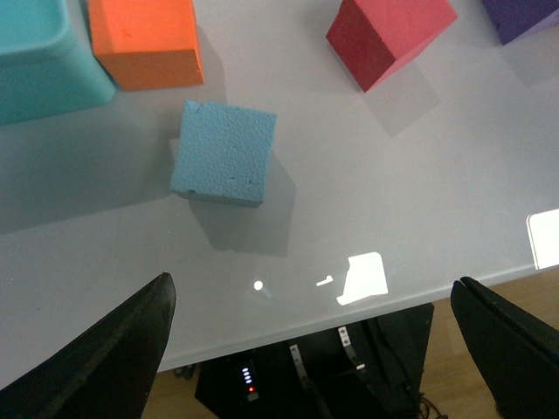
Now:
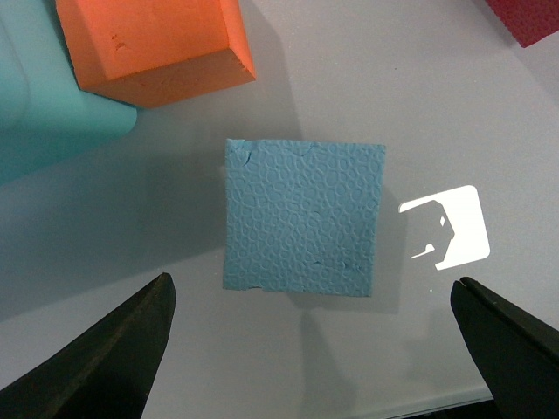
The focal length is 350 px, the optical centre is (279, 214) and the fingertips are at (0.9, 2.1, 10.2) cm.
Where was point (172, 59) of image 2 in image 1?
[158, 48]
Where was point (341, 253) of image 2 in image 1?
[247, 173]
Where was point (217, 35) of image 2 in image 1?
[188, 40]
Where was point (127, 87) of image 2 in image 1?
[122, 63]
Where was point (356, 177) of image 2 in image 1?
[259, 129]
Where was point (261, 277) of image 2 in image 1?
[196, 184]
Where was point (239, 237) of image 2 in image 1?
[185, 157]
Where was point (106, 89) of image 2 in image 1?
[108, 61]
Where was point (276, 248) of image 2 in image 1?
[208, 166]
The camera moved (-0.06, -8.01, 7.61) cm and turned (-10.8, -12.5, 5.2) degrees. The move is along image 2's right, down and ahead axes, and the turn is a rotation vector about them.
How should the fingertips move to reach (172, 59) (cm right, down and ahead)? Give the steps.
Same point in image 1: (158, 48)
Lens distortion: small
Corrected for the turn = (158, 48) rotated by (10.8, 12.5, -5.2) degrees = (212, -20)
Parallax in y = -20 − 59 = -79 px
Pixels from centre = -20 − 214 = -234 px
Depth = (focal length × move down − pixels from centre × move ahead) / parallax = (350 × (-8.01) − (-234) × 7.61) / (-79) = (-2803.5 − (-1780.74)) / (-79) = -1022.76 / (-79) = 12.9 cm
Right of the camera = (x − centre x) × depth / focal length = (172 − 279) × 12.9 / 350 = -3.9 cm
Down from the camera = (y − centre y) × depth / focal length = (59 − 214) × 12.9 / 350 = -5.7 cm
Offset = (right, down, depth) − fingertips = (-3.9, -5.7, 12.9) − (0.9, 2.1, 10.2) = (-4.8, -7.8, 2.7) cm
Is that point where the fingertips would close? no
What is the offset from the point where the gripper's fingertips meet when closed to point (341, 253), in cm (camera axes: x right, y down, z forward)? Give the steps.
Same point in image 1: (247, 173)
Lens distortion: small
Corrected for the turn = (247, 173) rotated by (10.8, 12.5, -5.2) degrees = (317, 103)
Parallax in y = 103 − 253 = -150 px
Pixels from centre = 103 − 214 = -111 px
Depth = (focal length × move down − pixels from centre × move ahead) / parallax = (350 × (-8.01) − (-111) × 7.61) / (-150) = (-2803.5 − (-844.71)) / (-150) = -1958.79 / (-150) = 13.1 cm
Right of the camera = (x − centre x) × depth / focal length = (341 − 279) × 13.1 / 350 = 2.3 cm
Down from the camera = (y − centre y) × depth / focal length = (253 − 214) × 13.1 / 350 = 1.5 cm
Offset = (right, down, depth) − fingertips = (2.3, 1.5, 13.1) − (0.9, 2.1, 10.2) = (1.4, -0.6, 2.9) cm
Is that point where the fingertips would close? no
